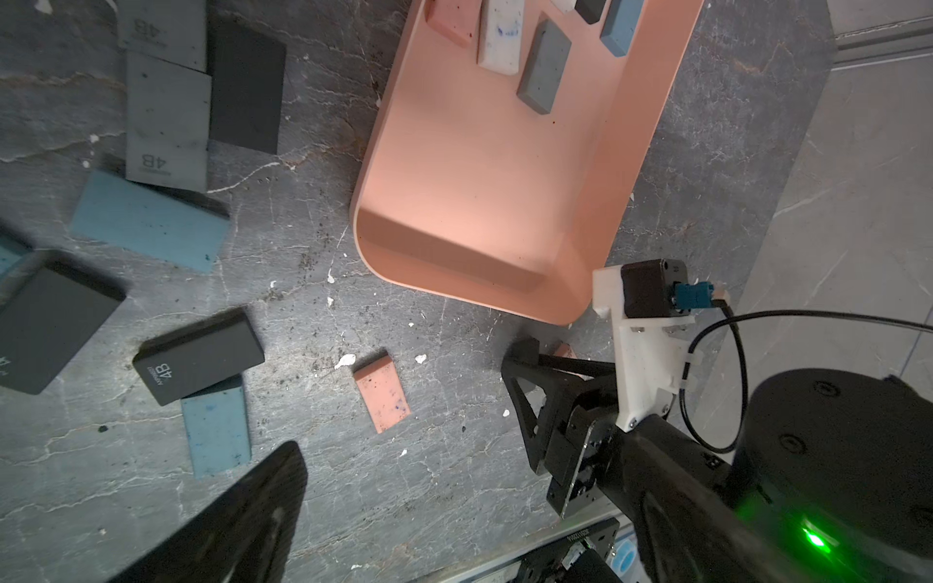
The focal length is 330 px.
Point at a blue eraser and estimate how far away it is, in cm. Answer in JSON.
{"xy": [124, 215], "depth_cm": 12.7}
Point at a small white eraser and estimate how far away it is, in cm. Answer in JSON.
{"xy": [507, 57], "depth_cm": 19.3}
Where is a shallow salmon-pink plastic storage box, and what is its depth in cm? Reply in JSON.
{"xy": [490, 197], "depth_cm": 22.2}
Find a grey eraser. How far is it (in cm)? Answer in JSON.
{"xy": [549, 53], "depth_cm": 20.6}
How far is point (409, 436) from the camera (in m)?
0.24
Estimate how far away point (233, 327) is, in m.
0.16
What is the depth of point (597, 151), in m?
0.26
